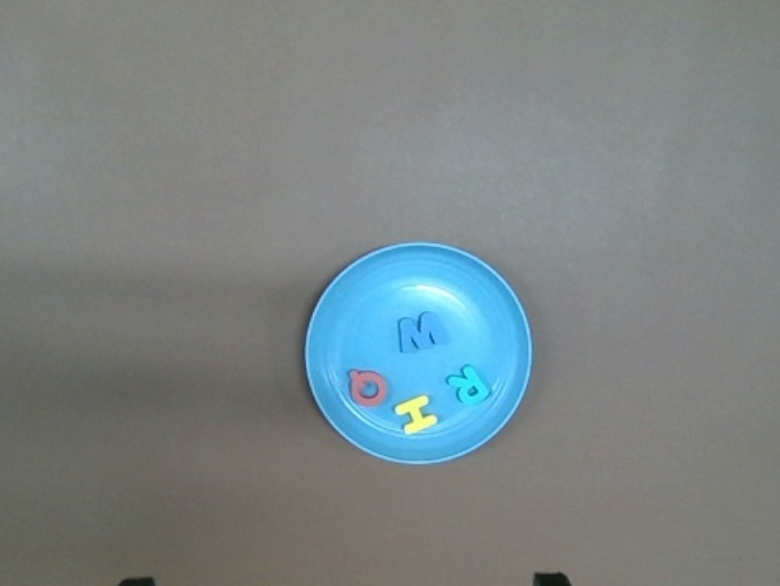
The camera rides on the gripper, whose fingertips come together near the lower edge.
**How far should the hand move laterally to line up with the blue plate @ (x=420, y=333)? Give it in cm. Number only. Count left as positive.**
-4.3

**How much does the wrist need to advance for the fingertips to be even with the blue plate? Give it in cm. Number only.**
41.1

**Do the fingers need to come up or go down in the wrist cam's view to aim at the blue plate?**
up

